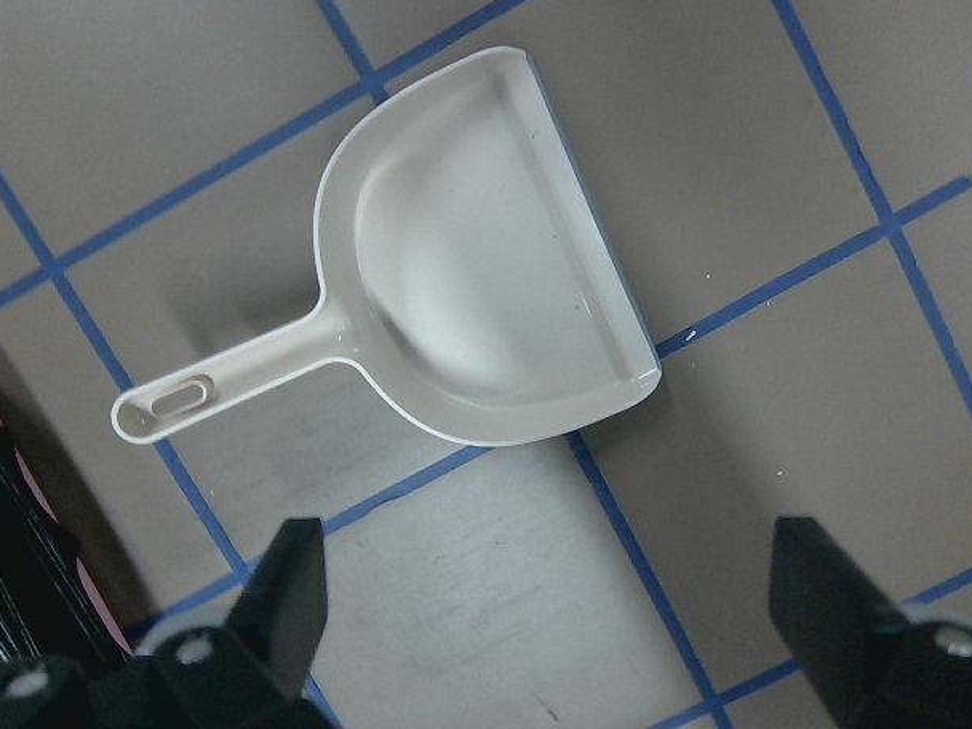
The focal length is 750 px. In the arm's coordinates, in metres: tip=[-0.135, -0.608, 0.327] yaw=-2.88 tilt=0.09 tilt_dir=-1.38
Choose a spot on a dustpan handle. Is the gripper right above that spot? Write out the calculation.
Dustpan handle: at (147, 413)
Spot straight below the gripper: (522, 344)
Gap right in the image ~ -0.202 m
Gap up in the image ~ -0.025 m
Image right, in the arm's axes = (cos(yaw), sin(yaw)) = (cos(-2.88), sin(-2.88)) = (-0.966, -0.259)
Image up, in the arm's axes = (-sin(yaw), cos(yaw)) = (0.259, -0.966)
Move = gap right * image right + gap up * image up = -0.202 * (-0.966, -0.259) + (-0.025) * (0.259, -0.966) = (0.189, 0.076) m
Goal = tip + move = (-0.135, -0.608) + (0.189, 0.076) = (0.054, -0.532) m
Distance to move = sqrt(0.189**2 + 0.076**2) = 0.204 m
Lined up (within 0.02 m)? 0.204 >= 0.02, so no
